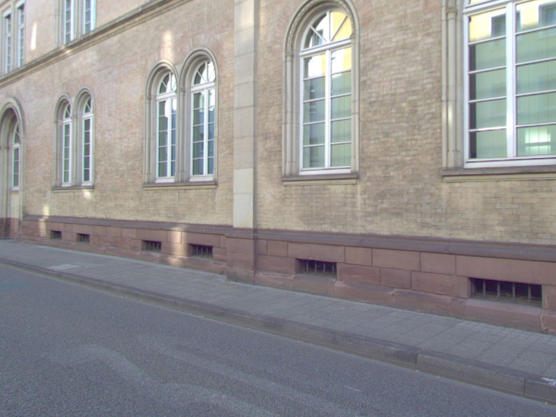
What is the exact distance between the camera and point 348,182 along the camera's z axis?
7.48 metres

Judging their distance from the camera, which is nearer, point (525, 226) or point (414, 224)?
point (525, 226)

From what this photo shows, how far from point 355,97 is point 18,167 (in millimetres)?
15558

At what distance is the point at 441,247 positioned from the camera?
21.0 feet

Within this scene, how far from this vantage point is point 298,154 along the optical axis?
8.38 m

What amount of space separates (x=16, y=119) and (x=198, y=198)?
10709mm

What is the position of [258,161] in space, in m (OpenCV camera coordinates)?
(-0.34, -0.80, 8.81)

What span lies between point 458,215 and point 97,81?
10.8 metres

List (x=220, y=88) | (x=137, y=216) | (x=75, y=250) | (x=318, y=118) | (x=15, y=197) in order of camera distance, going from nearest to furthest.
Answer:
(x=318, y=118)
(x=220, y=88)
(x=137, y=216)
(x=75, y=250)
(x=15, y=197)

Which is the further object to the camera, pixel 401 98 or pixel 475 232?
pixel 401 98

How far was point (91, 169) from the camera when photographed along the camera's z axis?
14.5 meters

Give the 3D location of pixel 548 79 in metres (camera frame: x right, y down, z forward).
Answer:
(3.41, -1.58, 6.27)

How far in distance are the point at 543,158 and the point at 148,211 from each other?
28.3ft

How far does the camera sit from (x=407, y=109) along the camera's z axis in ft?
22.2

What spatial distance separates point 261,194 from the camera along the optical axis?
8.80 m

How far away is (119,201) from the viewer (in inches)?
506

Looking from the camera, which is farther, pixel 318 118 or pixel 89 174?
pixel 89 174

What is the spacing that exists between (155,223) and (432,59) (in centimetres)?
741

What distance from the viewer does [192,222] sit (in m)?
10.7

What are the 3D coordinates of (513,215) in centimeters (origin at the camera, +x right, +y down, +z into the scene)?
(273, 8, 584)

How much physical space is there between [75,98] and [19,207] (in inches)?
206

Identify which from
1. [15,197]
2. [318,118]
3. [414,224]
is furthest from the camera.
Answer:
[15,197]

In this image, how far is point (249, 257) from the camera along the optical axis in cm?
878
